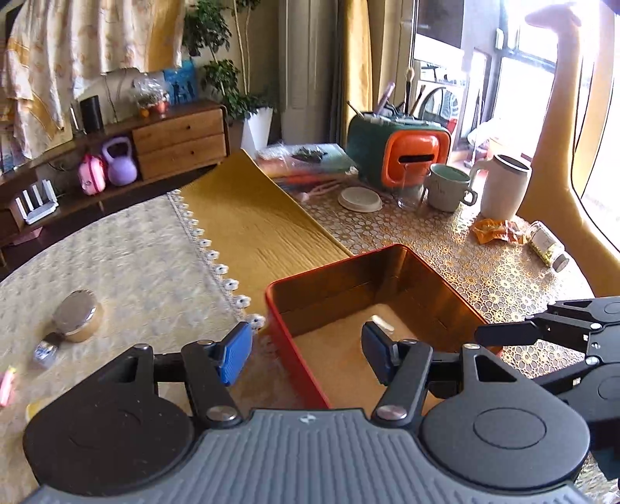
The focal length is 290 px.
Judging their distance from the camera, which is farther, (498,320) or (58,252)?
(58,252)

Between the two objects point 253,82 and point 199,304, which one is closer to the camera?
point 199,304

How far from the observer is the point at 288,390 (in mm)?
258

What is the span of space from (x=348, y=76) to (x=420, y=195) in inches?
44.45

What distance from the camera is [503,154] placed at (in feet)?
1.549

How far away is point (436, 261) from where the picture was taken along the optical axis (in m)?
0.414

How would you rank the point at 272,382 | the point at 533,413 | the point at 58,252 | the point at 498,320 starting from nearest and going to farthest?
the point at 533,413 → the point at 272,382 → the point at 498,320 → the point at 58,252

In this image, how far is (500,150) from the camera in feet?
6.313

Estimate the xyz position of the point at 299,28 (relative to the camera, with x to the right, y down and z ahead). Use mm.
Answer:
(-44, -1259, 1228)

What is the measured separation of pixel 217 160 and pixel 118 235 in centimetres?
119.7

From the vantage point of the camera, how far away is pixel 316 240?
0.438 metres

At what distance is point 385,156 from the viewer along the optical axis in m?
0.497

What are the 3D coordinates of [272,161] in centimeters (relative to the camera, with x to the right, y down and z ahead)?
(-7.0, -19.4, 55.9)

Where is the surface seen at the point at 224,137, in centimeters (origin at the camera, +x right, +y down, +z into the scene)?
(-45.3, -66.5, 145.8)

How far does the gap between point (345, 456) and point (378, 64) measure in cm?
172.7

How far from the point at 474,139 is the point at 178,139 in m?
2.471

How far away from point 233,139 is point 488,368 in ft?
5.529

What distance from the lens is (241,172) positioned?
21.33 inches

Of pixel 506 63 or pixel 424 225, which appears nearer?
pixel 424 225

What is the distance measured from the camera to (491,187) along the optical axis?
473 millimetres

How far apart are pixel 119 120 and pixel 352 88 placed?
4.504 ft

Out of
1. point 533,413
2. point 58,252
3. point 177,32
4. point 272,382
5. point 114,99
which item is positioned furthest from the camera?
point 114,99

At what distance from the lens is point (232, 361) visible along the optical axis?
0.105 meters
